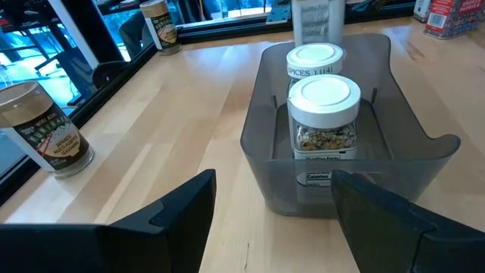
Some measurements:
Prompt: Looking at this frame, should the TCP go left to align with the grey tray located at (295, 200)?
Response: no

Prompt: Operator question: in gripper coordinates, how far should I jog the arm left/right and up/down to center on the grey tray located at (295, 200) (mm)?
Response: 30 millimeters to the right, then 57 millimeters down

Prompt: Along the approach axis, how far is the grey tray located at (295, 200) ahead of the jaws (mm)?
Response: 70 millimeters

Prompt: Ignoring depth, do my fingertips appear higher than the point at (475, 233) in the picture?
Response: yes

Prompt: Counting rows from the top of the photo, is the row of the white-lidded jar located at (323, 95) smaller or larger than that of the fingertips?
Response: smaller

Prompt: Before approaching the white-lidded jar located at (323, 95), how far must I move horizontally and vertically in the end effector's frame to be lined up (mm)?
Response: 40 millimeters to the right, then 28 millimeters up

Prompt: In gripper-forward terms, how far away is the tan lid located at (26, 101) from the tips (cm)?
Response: 15.5 centimeters

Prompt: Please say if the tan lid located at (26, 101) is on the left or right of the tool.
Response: left

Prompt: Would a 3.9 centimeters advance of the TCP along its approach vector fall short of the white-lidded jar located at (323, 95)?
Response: yes

